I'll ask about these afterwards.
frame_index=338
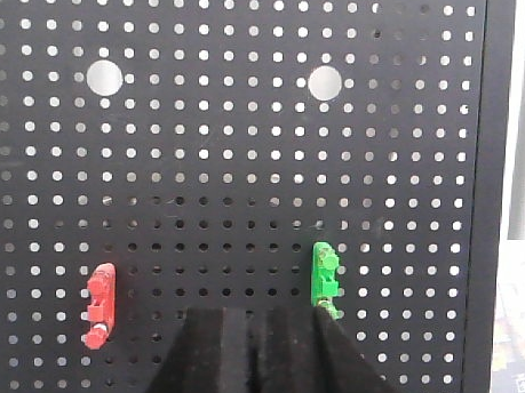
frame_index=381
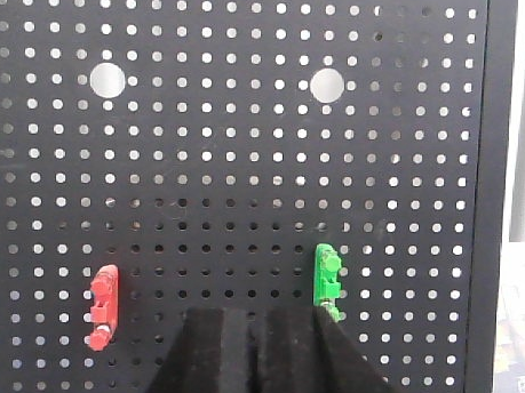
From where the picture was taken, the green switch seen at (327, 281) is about 14.8 inches away.
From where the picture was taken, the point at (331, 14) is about 15.0 inches away.
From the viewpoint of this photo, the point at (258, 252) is 15.6 inches away.
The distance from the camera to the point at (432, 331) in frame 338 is 16.4 inches.
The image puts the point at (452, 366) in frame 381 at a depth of 16.6 inches.
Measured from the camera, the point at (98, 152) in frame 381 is 14.9 inches away.
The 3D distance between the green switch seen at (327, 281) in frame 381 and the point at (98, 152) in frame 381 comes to 6.9 inches.
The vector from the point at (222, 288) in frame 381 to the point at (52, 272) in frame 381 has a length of 4.6 inches.
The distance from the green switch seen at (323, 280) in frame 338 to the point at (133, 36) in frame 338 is 7.9 inches.
